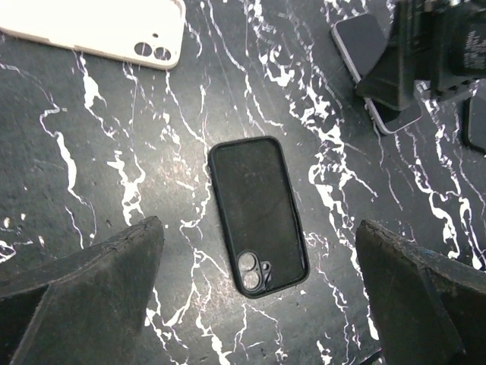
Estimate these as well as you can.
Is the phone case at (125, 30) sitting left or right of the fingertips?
left
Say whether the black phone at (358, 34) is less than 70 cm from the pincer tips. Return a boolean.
True
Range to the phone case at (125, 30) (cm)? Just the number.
30.2
